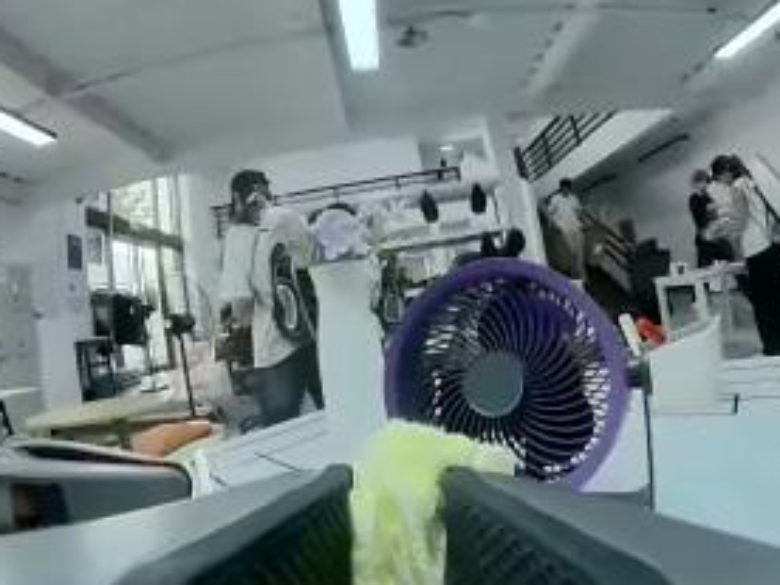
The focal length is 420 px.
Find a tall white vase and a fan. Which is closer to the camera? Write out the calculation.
Tall white vase: pixel (349, 346), depth: about 54.7 cm
Fan: pixel (507, 354), depth: about 24.3 cm
Comparison: 24.3 < 54.7
Closer to the camera: fan
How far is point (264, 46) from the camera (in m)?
2.752
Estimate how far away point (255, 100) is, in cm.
347.4
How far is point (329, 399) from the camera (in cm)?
55.1
